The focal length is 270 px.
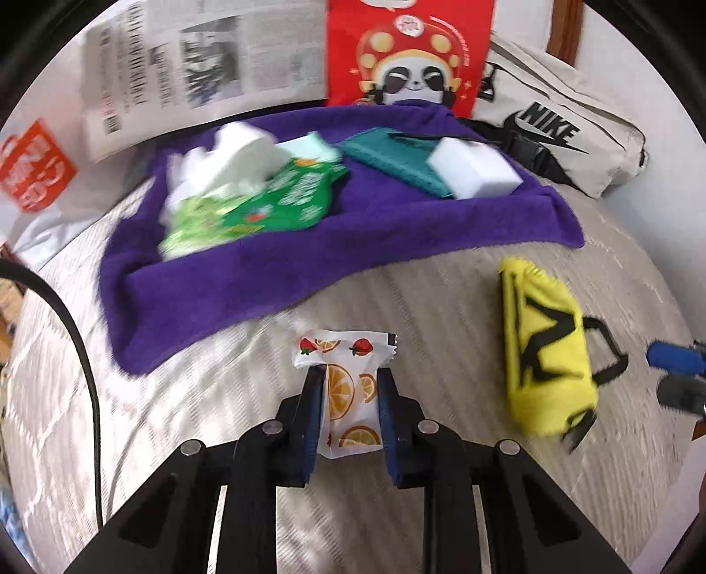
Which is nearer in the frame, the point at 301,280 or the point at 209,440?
the point at 209,440

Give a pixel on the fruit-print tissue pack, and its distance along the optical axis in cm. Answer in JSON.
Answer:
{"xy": [347, 389], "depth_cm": 11.7}

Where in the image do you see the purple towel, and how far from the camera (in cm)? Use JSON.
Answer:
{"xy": [247, 283], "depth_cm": 12.8}

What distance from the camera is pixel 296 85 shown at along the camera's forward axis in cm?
22.3

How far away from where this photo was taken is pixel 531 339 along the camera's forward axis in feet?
0.41

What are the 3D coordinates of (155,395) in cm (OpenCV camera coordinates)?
(-10.7, 4.9, 11.6)

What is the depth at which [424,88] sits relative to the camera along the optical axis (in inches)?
10.14

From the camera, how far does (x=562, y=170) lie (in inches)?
10.85

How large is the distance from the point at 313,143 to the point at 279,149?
1.79 inches

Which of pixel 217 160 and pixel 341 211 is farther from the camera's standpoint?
pixel 341 211

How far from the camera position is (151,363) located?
0.12 meters

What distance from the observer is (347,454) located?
10.5 centimetres

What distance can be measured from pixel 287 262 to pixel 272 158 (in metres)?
0.11

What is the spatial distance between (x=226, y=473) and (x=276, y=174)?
0.20 metres

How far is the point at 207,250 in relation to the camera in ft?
0.39

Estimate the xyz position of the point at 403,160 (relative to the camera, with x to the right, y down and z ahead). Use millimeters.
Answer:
(46, -123, 202)

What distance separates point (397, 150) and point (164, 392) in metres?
0.25

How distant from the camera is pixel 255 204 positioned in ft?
0.48
